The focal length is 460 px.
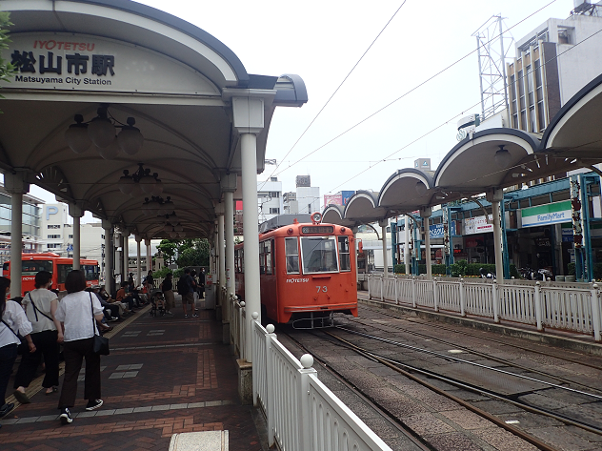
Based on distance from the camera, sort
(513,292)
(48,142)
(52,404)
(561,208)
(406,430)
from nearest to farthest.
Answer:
(406,430)
(52,404)
(48,142)
(513,292)
(561,208)

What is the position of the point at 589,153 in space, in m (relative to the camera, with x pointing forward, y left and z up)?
(9.93, -6.25, 1.55)

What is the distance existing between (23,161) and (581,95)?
10.4 m

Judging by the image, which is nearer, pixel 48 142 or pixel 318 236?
pixel 48 142

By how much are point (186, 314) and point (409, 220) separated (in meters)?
30.6

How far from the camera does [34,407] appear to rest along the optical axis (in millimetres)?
5734

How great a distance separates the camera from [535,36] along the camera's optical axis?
125ft

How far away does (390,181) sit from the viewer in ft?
53.4

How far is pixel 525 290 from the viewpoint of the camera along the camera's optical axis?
10.4m

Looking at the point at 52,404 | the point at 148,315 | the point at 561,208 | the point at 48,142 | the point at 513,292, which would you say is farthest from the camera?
the point at 561,208

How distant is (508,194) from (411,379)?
2517 cm

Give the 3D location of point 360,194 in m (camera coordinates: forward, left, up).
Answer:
(19.58, -2.55, 1.30)

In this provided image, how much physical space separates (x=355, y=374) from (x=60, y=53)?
613 centimetres

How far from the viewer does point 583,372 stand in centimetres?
712

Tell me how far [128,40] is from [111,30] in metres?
0.21

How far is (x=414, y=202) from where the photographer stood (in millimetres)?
17882

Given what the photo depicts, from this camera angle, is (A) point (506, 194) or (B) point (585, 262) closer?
(B) point (585, 262)

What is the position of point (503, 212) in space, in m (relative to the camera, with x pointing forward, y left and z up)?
(26.87, -11.88, 0.78)

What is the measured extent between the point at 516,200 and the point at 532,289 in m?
22.0

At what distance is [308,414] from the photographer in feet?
9.37

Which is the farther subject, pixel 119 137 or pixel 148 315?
pixel 148 315

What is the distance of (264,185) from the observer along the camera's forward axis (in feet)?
248

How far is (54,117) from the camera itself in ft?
24.8
